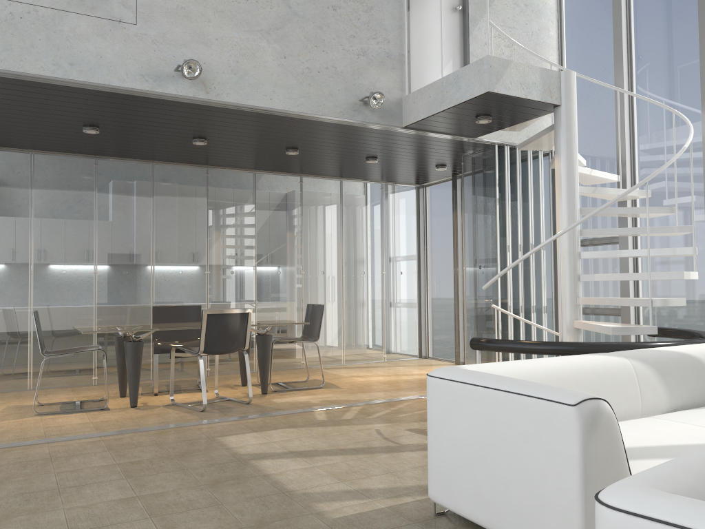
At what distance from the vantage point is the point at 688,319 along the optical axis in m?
5.85

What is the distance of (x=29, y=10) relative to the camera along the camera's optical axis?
4.49 metres

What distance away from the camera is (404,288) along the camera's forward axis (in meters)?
9.34

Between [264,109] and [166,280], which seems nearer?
[264,109]

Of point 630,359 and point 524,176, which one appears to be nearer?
point 630,359

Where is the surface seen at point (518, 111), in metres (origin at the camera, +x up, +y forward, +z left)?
(1.39, 5.58, -1.52)

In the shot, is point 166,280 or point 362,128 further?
point 166,280

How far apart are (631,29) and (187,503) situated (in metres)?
6.22

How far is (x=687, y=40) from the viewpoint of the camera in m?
5.89

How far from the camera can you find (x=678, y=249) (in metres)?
4.92

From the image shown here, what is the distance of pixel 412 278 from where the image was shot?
9.43 meters

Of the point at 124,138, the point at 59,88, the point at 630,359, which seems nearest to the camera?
the point at 630,359

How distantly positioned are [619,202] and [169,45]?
466cm

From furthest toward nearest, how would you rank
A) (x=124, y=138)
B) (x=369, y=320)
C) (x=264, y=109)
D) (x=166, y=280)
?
(x=369, y=320)
(x=166, y=280)
(x=124, y=138)
(x=264, y=109)

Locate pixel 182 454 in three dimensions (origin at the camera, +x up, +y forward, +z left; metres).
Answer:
(-1.27, 4.10, 1.14)

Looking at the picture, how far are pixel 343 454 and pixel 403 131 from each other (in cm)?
340

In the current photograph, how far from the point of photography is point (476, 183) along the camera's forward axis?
7057mm

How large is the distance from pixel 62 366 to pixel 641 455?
6342 millimetres

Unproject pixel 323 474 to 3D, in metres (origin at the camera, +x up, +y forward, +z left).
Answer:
(-1.24, 3.61, 0.17)

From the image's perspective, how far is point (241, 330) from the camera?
584cm

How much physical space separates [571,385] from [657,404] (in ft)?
2.26

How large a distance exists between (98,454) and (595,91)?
6.09m

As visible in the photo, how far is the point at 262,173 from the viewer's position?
27.2 ft
